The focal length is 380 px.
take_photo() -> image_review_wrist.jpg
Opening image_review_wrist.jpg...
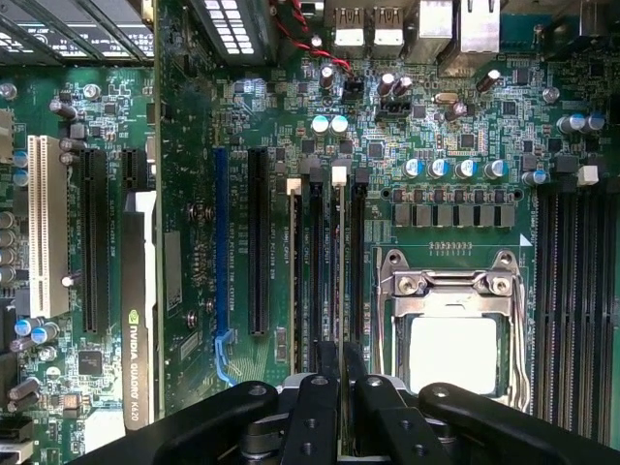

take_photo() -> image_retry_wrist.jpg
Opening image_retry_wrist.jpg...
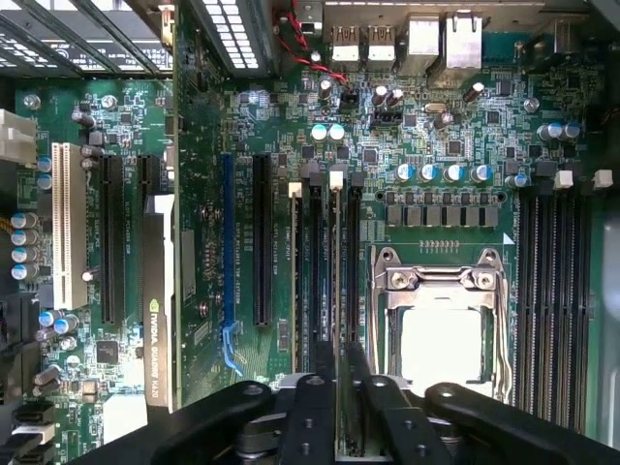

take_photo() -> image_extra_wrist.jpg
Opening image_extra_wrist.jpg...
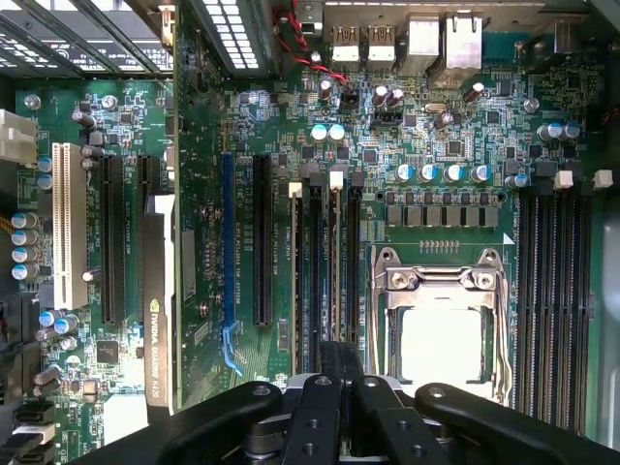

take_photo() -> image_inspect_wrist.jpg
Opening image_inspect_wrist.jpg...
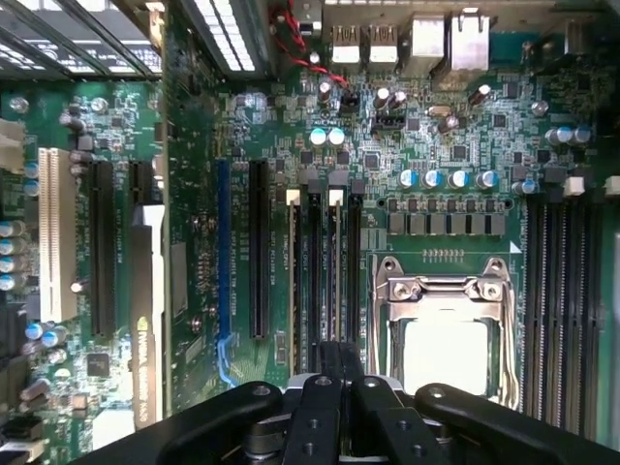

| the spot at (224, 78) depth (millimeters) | 193 |
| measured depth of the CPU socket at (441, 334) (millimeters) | 194 |
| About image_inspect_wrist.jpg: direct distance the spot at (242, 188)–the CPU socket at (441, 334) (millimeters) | 127 |
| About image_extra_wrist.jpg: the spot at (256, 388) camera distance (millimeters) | 105 |
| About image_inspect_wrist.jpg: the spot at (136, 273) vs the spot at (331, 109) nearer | spot at (136, 273) |
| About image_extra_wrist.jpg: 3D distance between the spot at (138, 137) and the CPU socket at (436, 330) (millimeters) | 192 |
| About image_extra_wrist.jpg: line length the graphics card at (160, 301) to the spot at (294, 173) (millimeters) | 100 |
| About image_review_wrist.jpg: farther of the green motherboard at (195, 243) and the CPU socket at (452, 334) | CPU socket |
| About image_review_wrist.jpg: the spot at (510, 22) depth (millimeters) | 176 |
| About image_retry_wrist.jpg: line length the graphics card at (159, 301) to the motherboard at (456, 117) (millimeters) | 175 |
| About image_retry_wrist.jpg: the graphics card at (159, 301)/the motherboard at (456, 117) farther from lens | motherboard |
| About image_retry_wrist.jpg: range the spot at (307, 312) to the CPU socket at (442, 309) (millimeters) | 72 |
